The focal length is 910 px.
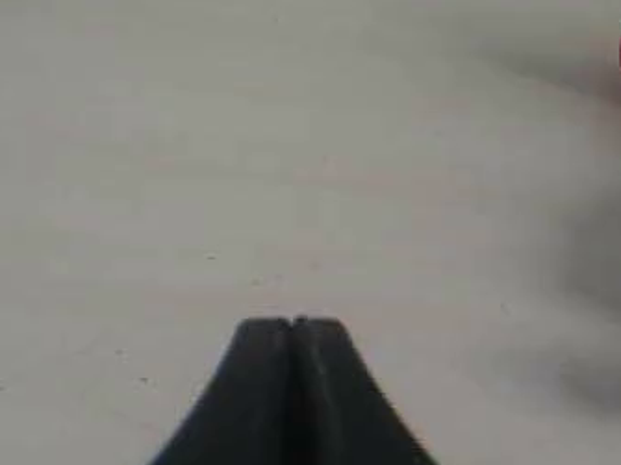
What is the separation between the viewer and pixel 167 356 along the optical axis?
351 millimetres

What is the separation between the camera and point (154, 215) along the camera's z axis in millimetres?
411

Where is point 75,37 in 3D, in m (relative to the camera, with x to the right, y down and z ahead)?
(-0.138, -0.114, 0.524)

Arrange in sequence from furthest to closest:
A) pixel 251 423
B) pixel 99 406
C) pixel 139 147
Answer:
pixel 139 147 > pixel 99 406 > pixel 251 423

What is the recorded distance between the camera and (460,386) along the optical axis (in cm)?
35.6

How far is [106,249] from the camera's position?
1.285ft

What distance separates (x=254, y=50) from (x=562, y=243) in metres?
0.22

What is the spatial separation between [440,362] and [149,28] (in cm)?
28.9

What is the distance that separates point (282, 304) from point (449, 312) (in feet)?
0.23

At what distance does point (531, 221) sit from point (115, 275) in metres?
0.20

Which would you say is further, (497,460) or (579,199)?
(579,199)

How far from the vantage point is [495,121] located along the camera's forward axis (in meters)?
0.50

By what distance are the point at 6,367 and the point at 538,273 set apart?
0.738 ft

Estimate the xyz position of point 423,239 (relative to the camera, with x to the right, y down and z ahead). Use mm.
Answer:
(51, 3, 418)

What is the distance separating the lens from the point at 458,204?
0.44 meters

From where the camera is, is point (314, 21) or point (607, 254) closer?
point (607, 254)

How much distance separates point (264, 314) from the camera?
14.68 inches

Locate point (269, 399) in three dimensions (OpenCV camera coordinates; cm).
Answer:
(-0.4, 1.7, 9.5)

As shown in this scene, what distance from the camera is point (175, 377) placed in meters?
0.34

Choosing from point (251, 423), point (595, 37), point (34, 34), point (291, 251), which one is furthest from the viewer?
point (595, 37)

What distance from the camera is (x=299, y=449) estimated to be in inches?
3.94

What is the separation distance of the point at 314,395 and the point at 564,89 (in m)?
0.47

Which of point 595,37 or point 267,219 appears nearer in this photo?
point 267,219
